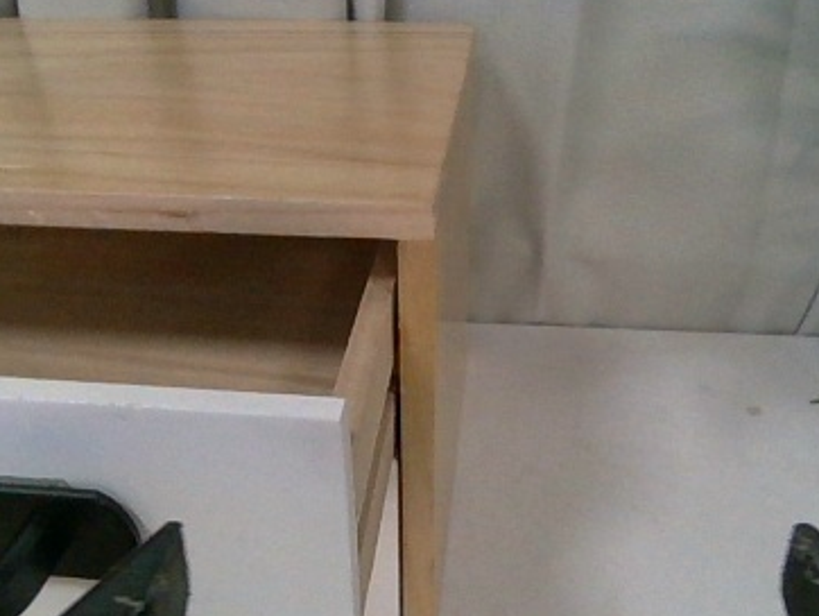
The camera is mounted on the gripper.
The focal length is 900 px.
(1) In this picture, the drawer seen at (125,469) is left of the gripper or right?
Solution: left
(2) What depth does the camera see the drawer seen at (125,469) at? (in m) Round it.
Solution: 0.21
